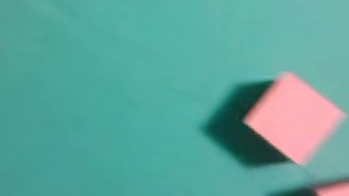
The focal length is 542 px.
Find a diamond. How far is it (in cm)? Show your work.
Position in the image: (295, 116)
Edge pixels: (264, 93), (323, 142)
Apparent size = sqrt((323 - 264)^2 + (142 - 93)^2) = 77 px
Real size ≈ 3.2 cm
Depth = focal length * real size / apparent size = 542 * 3.2 / 77 = 22.5 cm
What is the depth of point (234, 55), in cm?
27.0
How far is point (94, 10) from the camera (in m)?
0.28
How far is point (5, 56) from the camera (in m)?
0.29
